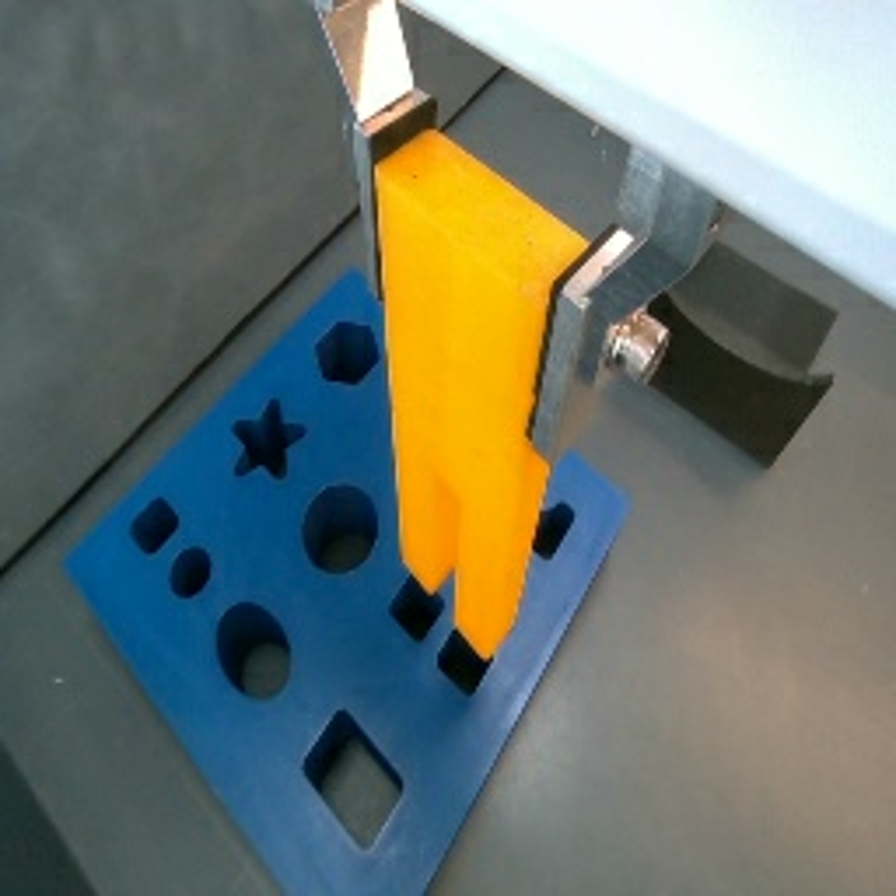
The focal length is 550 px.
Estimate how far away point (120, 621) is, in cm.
28.4
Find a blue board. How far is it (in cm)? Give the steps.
Position in the image: (260, 554)
Edges: (186, 435), (504, 740)
Span in pixels = √((504 − 186)² + (740 − 435)²) = 441 px
Real span ≈ 22.7 cm
Distance = focal length × real span / span in pixels = 550 × 22.7 / 441 = 28.3 cm
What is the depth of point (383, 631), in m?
0.285
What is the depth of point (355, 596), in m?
0.293
